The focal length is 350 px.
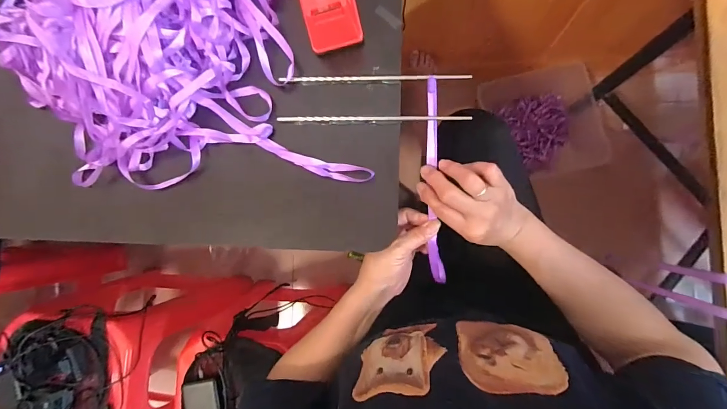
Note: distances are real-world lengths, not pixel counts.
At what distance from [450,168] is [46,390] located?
0.946m

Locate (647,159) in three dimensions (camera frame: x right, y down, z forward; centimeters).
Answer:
(94.3, -14.9, 115.8)

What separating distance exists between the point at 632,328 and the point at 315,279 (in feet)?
3.222

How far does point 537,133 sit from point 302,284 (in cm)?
92.0

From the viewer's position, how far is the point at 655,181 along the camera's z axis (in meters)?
1.173

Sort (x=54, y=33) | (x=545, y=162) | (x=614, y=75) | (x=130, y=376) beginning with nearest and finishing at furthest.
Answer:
(x=54, y=33) < (x=130, y=376) < (x=614, y=75) < (x=545, y=162)

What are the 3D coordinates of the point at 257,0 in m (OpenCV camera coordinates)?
(-0.128, -0.248, 0.423)

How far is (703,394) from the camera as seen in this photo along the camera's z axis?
0.301 m

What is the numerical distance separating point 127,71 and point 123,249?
1.087 metres

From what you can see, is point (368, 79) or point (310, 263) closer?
point (368, 79)

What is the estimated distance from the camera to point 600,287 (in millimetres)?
378

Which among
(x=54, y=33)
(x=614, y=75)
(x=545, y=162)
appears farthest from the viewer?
(x=545, y=162)

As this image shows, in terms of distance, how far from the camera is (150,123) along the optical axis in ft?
1.351

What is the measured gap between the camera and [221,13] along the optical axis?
393mm

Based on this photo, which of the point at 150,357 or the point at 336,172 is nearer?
the point at 336,172

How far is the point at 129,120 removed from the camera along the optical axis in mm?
410

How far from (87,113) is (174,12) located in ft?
0.510

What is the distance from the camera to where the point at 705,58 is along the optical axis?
1.296 ft

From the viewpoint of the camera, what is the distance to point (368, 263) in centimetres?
41.5

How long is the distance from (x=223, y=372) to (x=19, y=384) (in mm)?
448

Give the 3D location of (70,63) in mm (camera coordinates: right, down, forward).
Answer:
(-310, -149, 369)

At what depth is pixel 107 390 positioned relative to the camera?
73.9 centimetres

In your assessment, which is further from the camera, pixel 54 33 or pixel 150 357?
pixel 150 357
